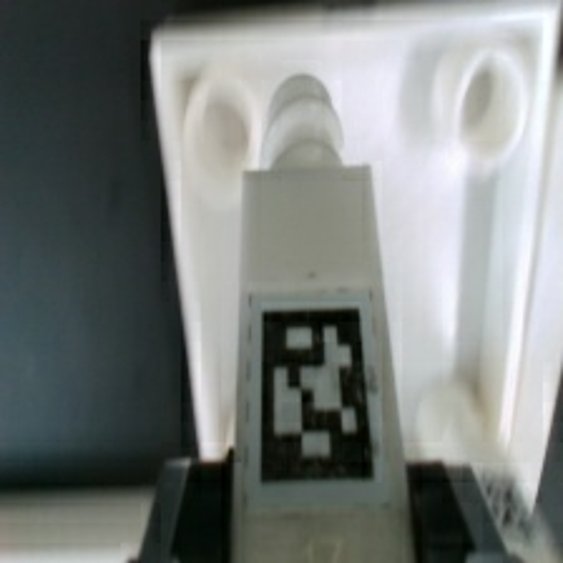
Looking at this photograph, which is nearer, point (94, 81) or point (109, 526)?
point (94, 81)

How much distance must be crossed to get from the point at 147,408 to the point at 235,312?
0.065 meters

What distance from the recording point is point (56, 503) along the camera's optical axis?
242 mm

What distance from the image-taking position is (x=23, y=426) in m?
0.237

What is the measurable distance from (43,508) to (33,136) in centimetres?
12.9

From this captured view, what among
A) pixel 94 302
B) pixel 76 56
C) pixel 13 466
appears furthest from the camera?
pixel 13 466

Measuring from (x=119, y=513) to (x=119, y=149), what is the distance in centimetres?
12.3

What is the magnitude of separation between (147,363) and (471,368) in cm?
19.0

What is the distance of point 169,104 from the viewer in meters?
0.188

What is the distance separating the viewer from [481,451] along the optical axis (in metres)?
0.208

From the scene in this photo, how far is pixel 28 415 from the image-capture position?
0.773 ft

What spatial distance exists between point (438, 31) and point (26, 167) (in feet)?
0.669

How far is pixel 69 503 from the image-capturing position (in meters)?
0.242

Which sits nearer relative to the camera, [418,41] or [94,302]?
[418,41]

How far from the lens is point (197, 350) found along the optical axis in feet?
0.651

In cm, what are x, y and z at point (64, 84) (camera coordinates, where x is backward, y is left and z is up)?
(-18.9, 10.5, 5.1)

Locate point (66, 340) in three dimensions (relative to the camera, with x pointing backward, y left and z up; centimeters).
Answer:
(-22.4, 12.3, -2.0)

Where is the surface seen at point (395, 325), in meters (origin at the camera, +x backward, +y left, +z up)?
(-0.228, -0.063, -0.016)

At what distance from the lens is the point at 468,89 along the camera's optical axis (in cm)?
19.4

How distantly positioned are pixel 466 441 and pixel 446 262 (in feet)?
0.179

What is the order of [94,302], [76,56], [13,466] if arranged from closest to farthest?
1. [76,56]
2. [94,302]
3. [13,466]

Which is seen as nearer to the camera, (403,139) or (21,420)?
(403,139)

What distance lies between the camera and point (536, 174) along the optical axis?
0.198m
